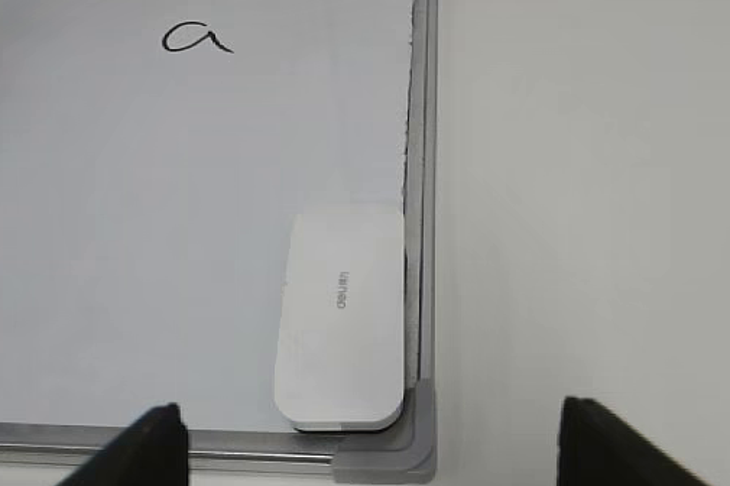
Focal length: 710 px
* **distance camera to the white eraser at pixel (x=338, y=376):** 0.33m.
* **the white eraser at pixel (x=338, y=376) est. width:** 0.06m.
